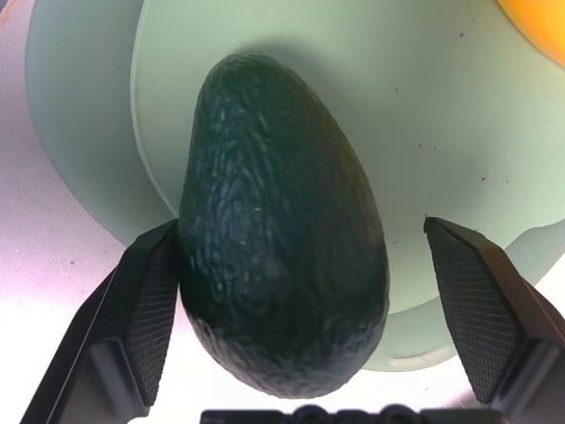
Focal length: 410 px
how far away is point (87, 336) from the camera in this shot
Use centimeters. 7.7
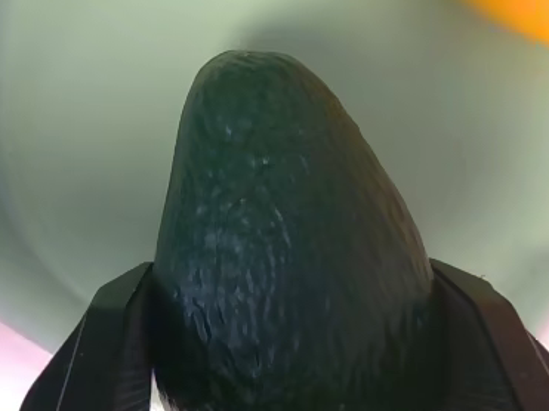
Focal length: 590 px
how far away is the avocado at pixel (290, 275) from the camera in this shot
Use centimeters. 9.5
